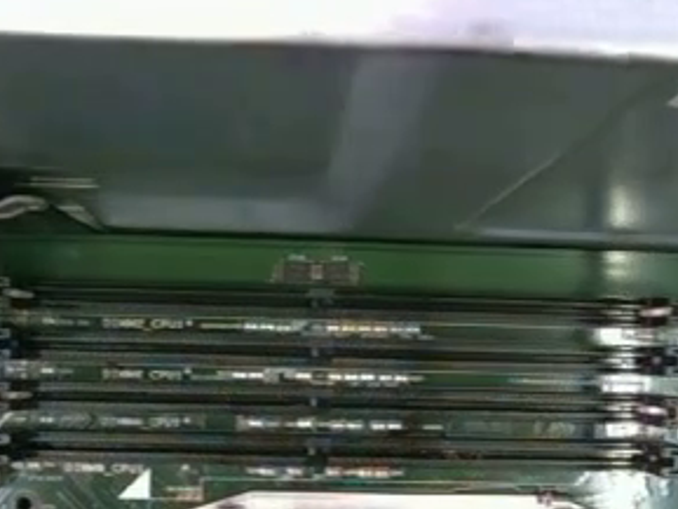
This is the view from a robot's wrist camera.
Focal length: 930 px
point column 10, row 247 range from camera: 19.6 cm
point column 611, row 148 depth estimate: 12.0 cm
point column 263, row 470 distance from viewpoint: 19.3 cm
